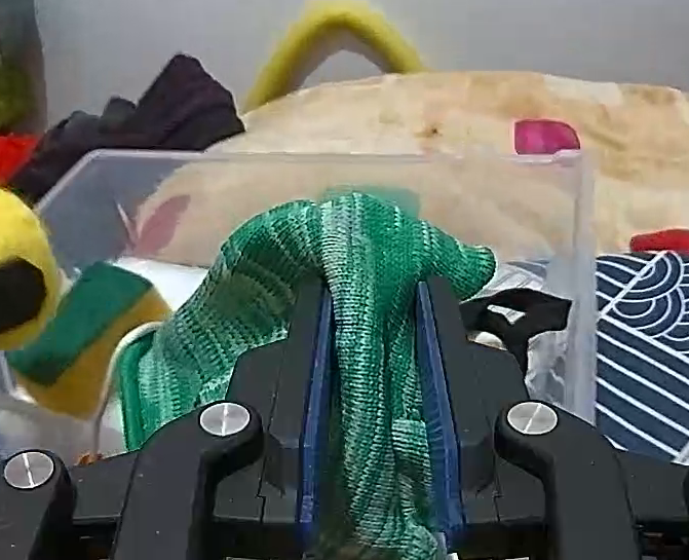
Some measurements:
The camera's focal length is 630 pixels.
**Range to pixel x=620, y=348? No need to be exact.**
About 253mm

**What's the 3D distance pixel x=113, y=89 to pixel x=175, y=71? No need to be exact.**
About 927mm

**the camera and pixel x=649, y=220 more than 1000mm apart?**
No

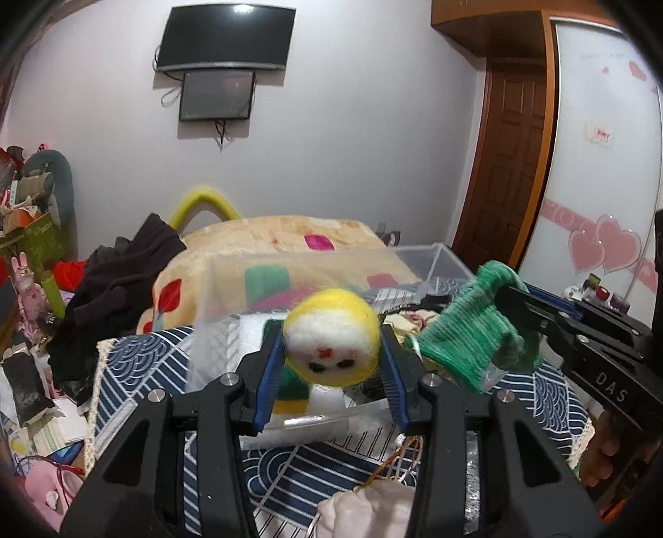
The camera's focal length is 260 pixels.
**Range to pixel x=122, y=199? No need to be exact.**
About 1052mm

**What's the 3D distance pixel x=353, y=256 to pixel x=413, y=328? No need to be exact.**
About 95mm

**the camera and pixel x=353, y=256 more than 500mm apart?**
No

